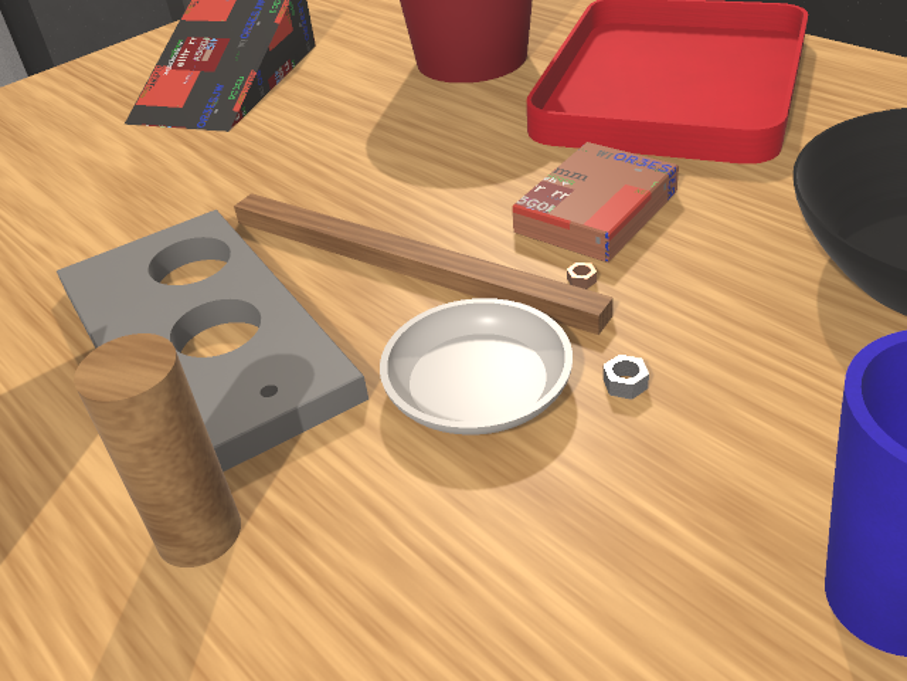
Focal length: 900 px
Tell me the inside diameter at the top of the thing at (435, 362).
58 millimetres.
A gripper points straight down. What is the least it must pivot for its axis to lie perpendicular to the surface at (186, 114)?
21 deg.
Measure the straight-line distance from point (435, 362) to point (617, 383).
62 millimetres.
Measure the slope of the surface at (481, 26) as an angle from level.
82 deg.
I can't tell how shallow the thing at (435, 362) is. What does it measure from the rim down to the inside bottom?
9 millimetres.
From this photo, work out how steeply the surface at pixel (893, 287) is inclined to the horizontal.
59 deg.
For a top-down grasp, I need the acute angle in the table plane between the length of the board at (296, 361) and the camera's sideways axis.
57 deg.
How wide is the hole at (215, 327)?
32 millimetres.
